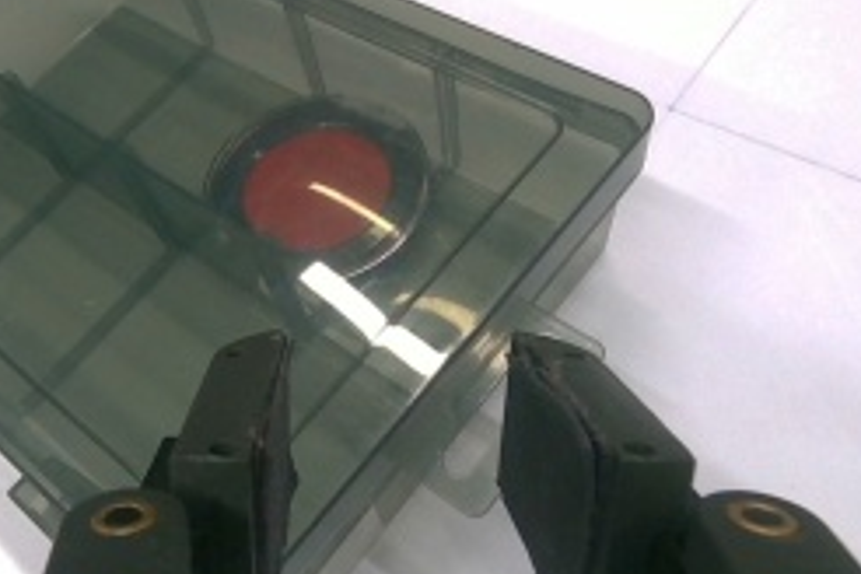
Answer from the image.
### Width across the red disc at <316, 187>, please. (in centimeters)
4.0 centimeters

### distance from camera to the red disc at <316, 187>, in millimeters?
201 millimeters

